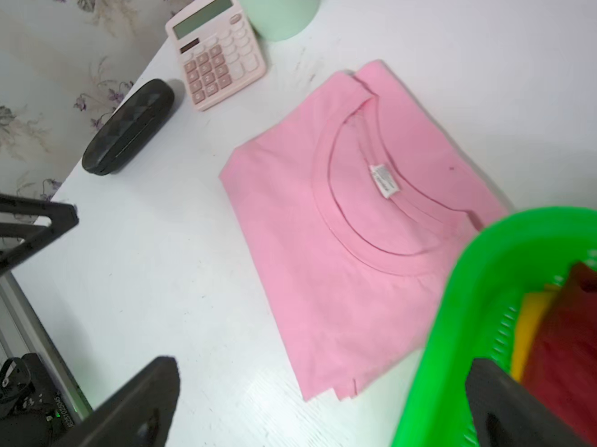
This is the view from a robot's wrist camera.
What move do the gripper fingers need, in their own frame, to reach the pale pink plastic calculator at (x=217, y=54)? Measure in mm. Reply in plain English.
136 millimetres to the left, 71 millimetres up and 392 millimetres forward to get there.
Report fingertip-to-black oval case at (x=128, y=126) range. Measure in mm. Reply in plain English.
431 millimetres.
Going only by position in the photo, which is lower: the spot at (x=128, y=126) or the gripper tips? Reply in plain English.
The gripper tips are lower in the photo.
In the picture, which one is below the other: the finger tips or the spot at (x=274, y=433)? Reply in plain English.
The spot at (x=274, y=433) appears below the finger tips in the picture.
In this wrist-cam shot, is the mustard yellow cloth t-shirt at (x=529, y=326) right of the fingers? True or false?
True.
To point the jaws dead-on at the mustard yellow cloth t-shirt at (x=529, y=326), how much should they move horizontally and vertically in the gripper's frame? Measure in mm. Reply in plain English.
The sideways and vertical offset from the gripper's axis to the mustard yellow cloth t-shirt at (x=529, y=326) is 151 millimetres to the right and 82 millimetres down.
